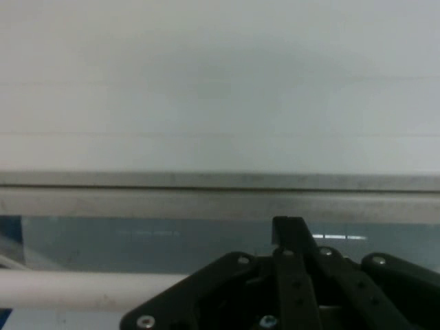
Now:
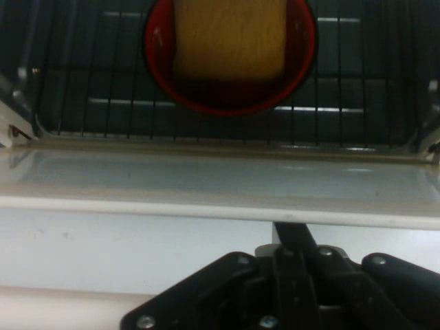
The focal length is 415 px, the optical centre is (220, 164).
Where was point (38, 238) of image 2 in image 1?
out of view
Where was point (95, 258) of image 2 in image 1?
out of view
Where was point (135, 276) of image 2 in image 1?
out of view
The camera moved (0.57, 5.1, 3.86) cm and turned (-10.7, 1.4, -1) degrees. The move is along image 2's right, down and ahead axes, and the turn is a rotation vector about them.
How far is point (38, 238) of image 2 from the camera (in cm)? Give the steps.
In image 1: out of view, so can't triangulate
Depth by eye ≈ 42.8 cm
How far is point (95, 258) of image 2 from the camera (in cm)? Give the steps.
In image 1: out of view, so can't triangulate
Depth by eye ≈ 41.9 cm
